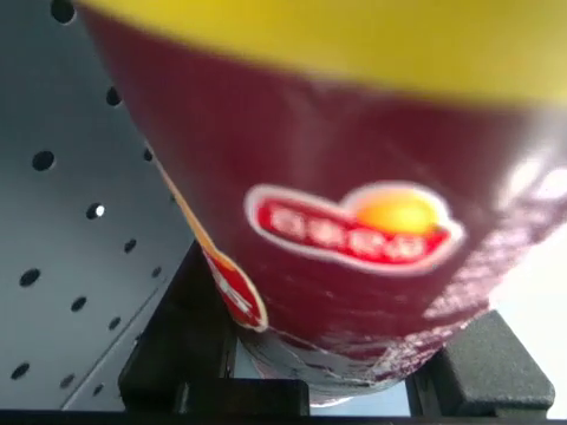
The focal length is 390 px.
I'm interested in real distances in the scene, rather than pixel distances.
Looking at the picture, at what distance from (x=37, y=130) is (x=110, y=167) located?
2.4cm

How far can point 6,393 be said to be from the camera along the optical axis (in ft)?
0.38

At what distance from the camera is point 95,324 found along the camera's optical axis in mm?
135

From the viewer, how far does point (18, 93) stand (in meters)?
0.08

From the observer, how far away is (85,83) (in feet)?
0.31

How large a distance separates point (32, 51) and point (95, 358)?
11.1cm

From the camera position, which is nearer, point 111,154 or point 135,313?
point 111,154

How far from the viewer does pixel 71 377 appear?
13.9cm

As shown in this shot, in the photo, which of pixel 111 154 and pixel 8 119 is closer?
pixel 8 119

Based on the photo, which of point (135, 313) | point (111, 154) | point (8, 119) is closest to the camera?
point (8, 119)

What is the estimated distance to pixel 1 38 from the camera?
0.255 feet

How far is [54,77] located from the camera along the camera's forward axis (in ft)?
0.29

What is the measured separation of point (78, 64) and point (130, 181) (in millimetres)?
38

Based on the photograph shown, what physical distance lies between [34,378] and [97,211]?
0.06 metres

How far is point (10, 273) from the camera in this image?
3.84 inches

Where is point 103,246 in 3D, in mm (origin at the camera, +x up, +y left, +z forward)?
(-11, 57, 122)

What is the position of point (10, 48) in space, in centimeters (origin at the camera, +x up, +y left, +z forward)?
(3.4, 5.7, 7.9)

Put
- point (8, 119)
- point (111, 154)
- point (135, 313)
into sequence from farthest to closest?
1. point (135, 313)
2. point (111, 154)
3. point (8, 119)

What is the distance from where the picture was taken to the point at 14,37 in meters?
0.08

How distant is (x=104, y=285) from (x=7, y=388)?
0.131 ft

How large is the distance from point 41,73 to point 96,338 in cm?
9.6

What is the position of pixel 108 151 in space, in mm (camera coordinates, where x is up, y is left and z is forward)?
(17, 49, 108)

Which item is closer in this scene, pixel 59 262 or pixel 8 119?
pixel 8 119
